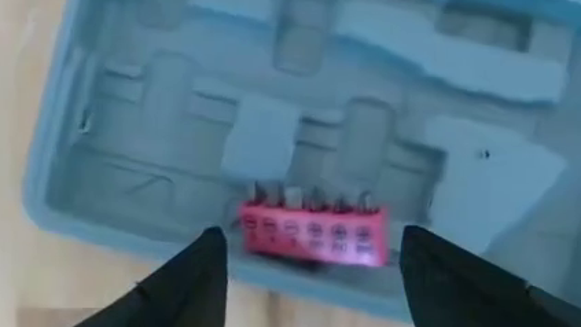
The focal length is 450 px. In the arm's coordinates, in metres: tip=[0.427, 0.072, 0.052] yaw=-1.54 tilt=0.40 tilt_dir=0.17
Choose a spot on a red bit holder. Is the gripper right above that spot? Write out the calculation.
Red bit holder: pixel (327, 237)
Spot straight below the gripper: (317, 244)
Error right in the image ≈ 0.003 m
Error up in the image ≈ 0.002 m
Image right, in the arm's axes = (cos(yaw), sin(yaw)) = (cos(-1.54), sin(-1.54)) = (0.031, -1.000)
Image up, in the arm's axes = (-sin(yaw), cos(yaw)) = (1.000, 0.031)
Move = error right · image right + error up · image up = 0.003 · (0.031, -1.000) + 0.002 · (1.000, 0.031) = (0.002, -0.003) m
Goal = tip + move = (0.427, 0.072) + (0.002, -0.003) = (0.429, 0.069) m
Length of the move = √(0.002² + (-0.003)²) = 0.004 m
Lined up (within 0.02 m)? 0.004 < 0.02, so yes
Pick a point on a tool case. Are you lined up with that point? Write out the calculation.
Tool case: pixel (449, 72)
Spot straight below the gripper: (317, 244)
Error right in the image ≈ 0.045 m
Error up in the image ≈ 0.057 m
Image right, in the arm's axes = (cos(yaw), sin(yaw)) = (cos(-1.54), sin(-1.54)) = (0.031, -1.000)
Image up, in the arm's axes = (-sin(yaw), cos(yaw)) = (1.000, 0.031)
Move = error right · image right + error up · image up = 0.045 · (0.031, -1.000) + 0.057 · (1.000, 0.031) = (0.058, -0.043) m
Goal = tip + move = (0.427, 0.072) + (0.058, -0.043) = (0.485, 0.029) m
Length of the move = √(0.058² + (-0.043)²) = 0.072 m
Lined up (within 0.02 m)? 0.072 ≥ 0.02, so no
